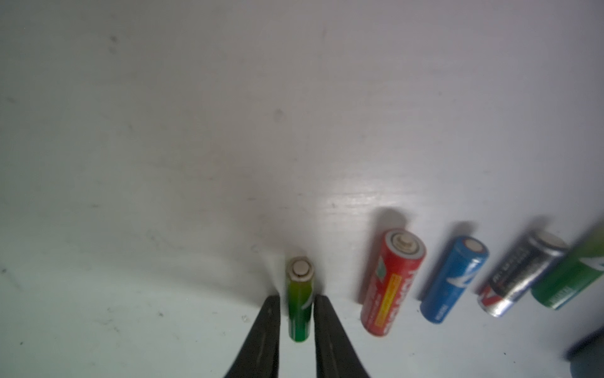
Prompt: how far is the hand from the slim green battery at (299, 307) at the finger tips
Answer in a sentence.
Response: The Euclidean distance from the gripper fingertips to the slim green battery at (299, 307) is 1.2 centimeters.

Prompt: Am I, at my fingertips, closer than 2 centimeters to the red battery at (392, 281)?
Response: no

